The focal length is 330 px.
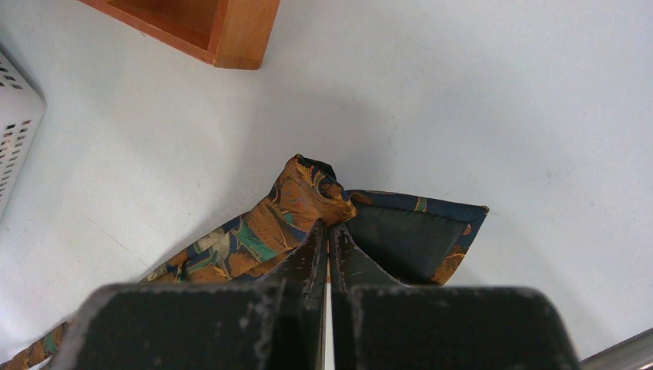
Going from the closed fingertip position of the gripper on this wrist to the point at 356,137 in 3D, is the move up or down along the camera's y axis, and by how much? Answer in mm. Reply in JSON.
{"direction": "up", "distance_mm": 49}

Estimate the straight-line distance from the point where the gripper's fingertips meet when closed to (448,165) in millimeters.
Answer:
93

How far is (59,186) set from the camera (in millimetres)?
347

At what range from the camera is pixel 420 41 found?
187 mm

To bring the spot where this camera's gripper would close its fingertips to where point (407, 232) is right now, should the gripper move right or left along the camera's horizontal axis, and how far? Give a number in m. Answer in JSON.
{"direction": "right", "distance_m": 0.034}

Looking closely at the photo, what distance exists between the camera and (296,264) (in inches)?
3.59

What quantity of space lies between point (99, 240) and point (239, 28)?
288 mm

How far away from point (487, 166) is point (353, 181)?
0.08 metres

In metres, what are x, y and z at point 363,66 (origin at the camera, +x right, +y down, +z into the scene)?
(0.021, -0.073, 0.202)

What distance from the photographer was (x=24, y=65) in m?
0.32

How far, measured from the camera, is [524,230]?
19.3 centimetres

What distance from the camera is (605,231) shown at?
17.8cm

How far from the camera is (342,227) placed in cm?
13.1

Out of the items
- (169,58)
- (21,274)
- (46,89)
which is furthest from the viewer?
(21,274)

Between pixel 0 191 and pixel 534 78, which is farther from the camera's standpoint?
pixel 0 191

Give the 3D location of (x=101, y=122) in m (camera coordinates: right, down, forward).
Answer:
(-0.209, -0.057, 0.300)

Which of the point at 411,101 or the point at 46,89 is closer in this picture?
the point at 411,101

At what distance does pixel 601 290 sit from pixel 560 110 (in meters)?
0.10

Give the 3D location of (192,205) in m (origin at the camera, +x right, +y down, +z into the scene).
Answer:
(-0.118, 0.017, 0.284)

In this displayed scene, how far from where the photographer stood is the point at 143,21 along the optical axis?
0.20m

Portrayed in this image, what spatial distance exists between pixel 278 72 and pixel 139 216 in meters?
0.20

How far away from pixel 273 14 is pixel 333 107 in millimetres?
70

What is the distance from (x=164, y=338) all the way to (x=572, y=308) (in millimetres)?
235

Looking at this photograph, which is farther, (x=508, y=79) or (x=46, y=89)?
(x=46, y=89)

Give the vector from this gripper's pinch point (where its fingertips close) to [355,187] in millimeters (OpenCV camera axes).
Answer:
(18, -16, 75)

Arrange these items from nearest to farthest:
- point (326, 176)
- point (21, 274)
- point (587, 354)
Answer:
point (326, 176), point (587, 354), point (21, 274)

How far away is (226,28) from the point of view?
0.591ft
